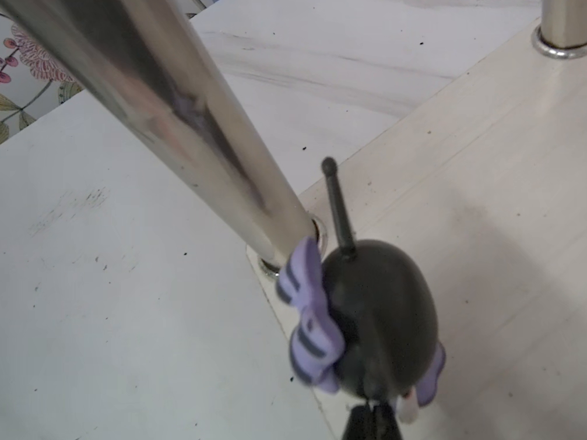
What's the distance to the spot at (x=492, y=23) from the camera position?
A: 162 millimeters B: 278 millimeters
B
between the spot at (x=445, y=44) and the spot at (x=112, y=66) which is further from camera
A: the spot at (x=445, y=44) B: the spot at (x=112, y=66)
A
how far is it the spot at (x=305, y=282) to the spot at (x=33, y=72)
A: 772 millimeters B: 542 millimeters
B
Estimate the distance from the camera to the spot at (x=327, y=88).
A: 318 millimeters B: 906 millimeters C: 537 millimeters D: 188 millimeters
A
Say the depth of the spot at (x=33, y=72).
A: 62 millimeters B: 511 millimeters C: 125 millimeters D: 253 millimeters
B
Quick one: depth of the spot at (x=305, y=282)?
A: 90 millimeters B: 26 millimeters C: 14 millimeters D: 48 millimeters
A
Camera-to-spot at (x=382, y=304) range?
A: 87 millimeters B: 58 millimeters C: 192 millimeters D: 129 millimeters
A
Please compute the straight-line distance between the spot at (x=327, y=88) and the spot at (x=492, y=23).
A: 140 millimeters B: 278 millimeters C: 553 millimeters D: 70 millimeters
A
